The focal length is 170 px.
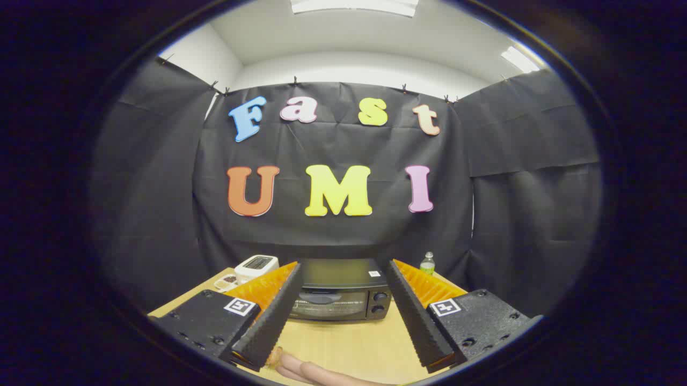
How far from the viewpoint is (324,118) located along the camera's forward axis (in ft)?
3.022

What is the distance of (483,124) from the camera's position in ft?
2.569

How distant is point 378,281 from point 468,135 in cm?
120.1

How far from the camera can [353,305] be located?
1.226 feet

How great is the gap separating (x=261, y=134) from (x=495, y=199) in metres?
1.447

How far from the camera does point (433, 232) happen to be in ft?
2.893

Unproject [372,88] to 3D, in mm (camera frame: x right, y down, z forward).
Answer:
(176, -891, 1003)

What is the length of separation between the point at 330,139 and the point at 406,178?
483mm

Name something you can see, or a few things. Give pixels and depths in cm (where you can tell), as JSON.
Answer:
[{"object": "green cap", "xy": [429, 254], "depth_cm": 55.9}, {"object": "small dish", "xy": [228, 280], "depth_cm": 53.1}, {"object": "glass door", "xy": [328, 306]}, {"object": "wooden worktop", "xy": [348, 343]}]

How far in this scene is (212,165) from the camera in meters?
0.746

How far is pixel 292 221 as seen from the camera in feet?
2.622

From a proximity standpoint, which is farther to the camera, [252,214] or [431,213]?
[431,213]

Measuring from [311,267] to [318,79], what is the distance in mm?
1359

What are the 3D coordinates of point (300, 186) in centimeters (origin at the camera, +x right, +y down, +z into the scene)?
(-23.8, -5.3, 84.1)

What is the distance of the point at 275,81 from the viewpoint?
94.0 cm

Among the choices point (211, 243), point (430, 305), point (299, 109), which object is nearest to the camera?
point (430, 305)

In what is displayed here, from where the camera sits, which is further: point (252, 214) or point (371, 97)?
point (371, 97)

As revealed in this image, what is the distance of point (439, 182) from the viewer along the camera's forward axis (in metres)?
0.917
